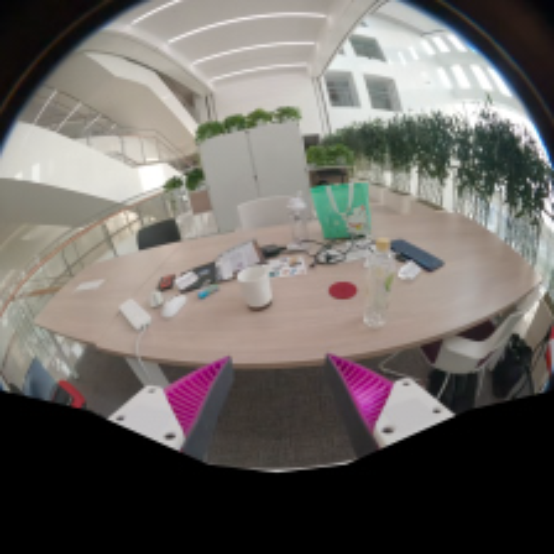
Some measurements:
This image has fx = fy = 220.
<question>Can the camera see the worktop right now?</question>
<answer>yep</answer>
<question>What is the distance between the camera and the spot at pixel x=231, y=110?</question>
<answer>about 583.0 cm</answer>
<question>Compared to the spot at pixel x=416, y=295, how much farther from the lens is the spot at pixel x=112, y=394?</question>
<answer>about 56.9 cm</answer>
